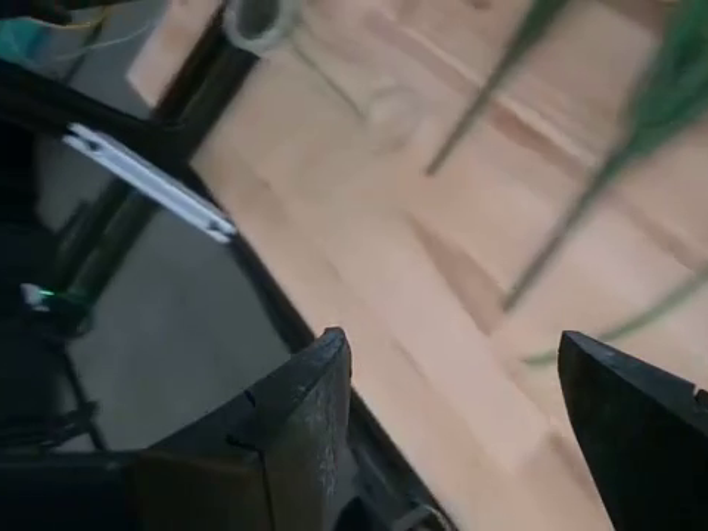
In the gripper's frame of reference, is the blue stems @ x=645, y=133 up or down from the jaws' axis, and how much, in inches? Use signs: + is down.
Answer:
-1.2
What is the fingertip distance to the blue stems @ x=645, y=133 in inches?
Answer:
9.0
